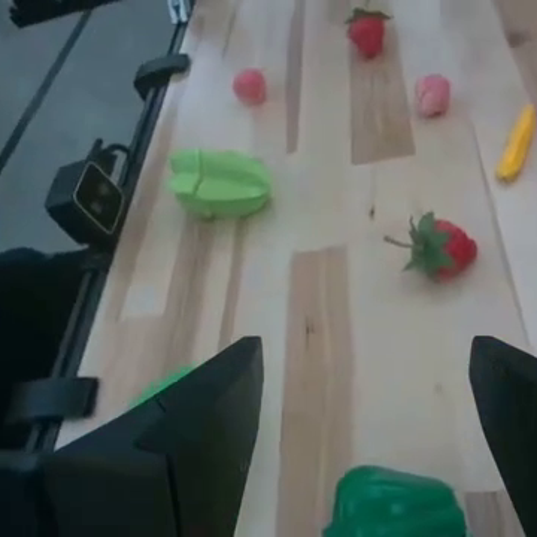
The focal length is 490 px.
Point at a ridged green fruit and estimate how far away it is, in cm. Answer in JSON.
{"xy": [220, 182], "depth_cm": 33.5}
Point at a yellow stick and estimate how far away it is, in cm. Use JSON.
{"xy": [516, 142], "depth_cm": 32.0}
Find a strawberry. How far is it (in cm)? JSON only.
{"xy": [437, 246], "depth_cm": 26.6}
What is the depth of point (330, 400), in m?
0.260
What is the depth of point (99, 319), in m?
0.332
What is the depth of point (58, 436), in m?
0.290
